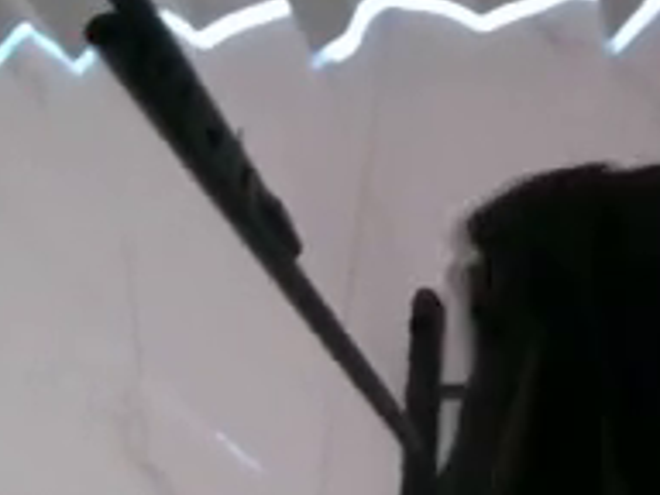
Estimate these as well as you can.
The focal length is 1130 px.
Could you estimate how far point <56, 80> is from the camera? Roughly 1.66 m from the viewpoint.
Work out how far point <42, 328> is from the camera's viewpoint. The camera is 1.48 m from point <42, 328>.
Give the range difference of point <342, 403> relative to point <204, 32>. Close to -0.31 m.
